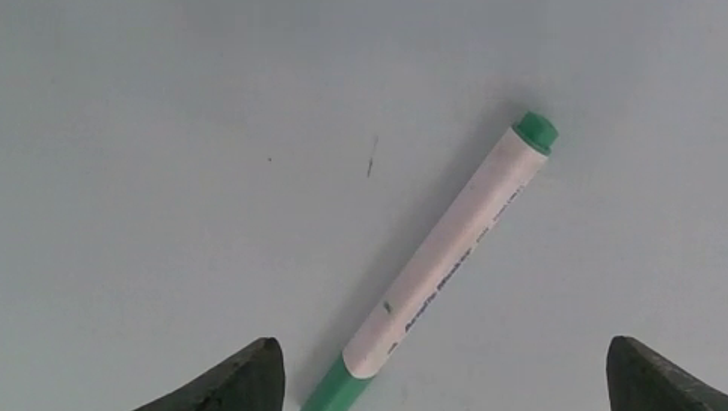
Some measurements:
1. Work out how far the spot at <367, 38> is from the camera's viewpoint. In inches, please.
7.1
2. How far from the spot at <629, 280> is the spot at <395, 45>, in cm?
9.3
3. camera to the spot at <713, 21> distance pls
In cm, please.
15.8
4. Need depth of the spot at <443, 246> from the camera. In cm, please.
18.3
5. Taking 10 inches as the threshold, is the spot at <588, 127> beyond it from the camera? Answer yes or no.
No.
